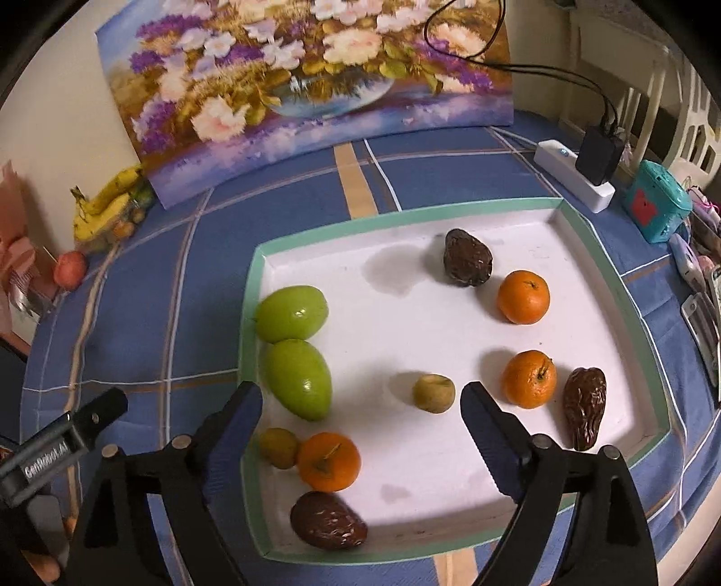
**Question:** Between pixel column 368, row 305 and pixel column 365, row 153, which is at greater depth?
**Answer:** pixel column 365, row 153

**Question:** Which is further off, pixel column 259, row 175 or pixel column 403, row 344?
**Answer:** pixel column 259, row 175

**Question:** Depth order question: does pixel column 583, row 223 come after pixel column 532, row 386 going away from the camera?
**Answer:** yes

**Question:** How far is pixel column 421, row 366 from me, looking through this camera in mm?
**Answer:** around 177 mm

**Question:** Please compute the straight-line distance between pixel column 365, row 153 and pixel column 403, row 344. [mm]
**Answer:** around 260 mm

